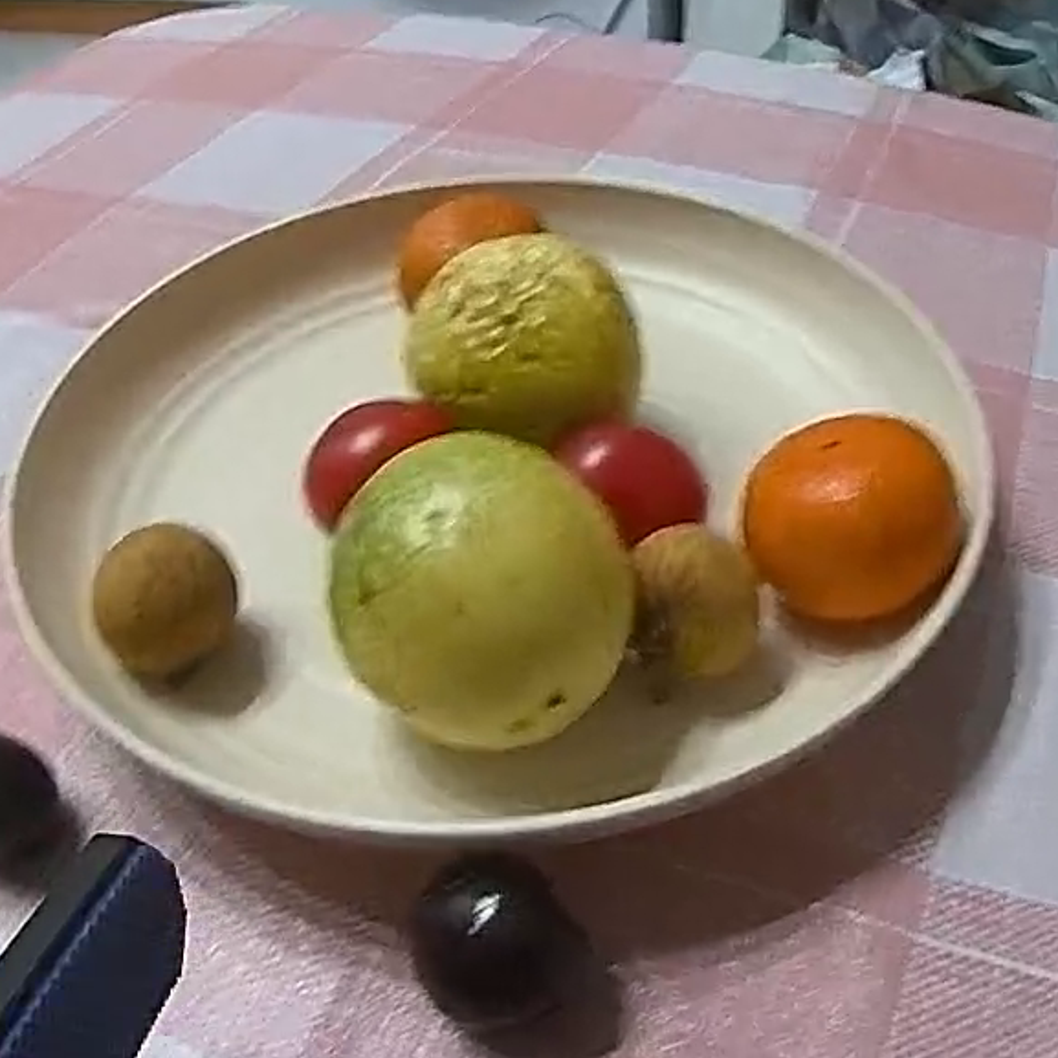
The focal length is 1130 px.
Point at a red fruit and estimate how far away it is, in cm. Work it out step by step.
Location: (363, 429)
Edges: (307, 496), (423, 400)
Span in pixels = √((423 - 307)² + (496 - 400)²) = 151 px
Real span ≈ 2.8 cm
Depth = focal length × real span / span in pixels = 1130 × 2.8 / 151 = 21.0 cm
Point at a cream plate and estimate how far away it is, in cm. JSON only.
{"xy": [189, 413], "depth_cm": 24.9}
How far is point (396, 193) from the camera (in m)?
0.28
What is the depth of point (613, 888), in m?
0.17
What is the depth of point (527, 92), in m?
0.41
